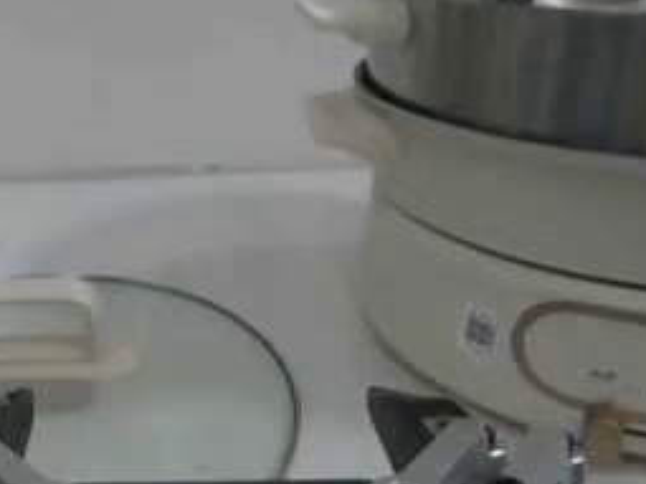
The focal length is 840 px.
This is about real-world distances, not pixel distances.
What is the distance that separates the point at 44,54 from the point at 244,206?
222 millimetres

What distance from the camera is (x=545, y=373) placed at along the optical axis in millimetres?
401

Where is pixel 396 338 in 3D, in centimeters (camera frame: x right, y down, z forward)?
(3.7, 5.1, 46.6)

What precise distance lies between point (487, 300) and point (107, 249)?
0.31 meters

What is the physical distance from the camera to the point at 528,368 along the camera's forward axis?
0.40 m

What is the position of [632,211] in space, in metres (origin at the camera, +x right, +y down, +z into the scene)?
(0.120, -0.013, 0.361)

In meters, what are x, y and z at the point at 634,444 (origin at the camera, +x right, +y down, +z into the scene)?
(0.133, 0.088, 0.399)

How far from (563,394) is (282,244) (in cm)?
26.9

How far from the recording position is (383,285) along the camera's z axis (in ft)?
1.54

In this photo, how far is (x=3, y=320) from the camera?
427 mm

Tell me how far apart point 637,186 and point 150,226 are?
0.39 meters

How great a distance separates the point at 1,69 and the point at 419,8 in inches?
17.61

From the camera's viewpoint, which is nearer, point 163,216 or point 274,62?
point 163,216

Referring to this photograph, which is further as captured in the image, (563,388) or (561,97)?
(563,388)

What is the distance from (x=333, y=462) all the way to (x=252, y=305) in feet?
0.51

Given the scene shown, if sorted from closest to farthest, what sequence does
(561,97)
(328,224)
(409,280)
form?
(561,97) → (409,280) → (328,224)

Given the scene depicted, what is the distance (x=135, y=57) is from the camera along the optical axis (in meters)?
0.71

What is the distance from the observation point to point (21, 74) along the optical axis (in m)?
0.70

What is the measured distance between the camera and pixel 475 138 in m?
0.38

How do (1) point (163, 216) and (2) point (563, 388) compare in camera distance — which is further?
(1) point (163, 216)

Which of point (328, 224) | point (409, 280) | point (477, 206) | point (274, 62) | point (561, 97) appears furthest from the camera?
point (274, 62)

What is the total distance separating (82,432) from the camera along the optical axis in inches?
15.92

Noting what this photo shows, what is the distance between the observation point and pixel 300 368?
18.56 inches
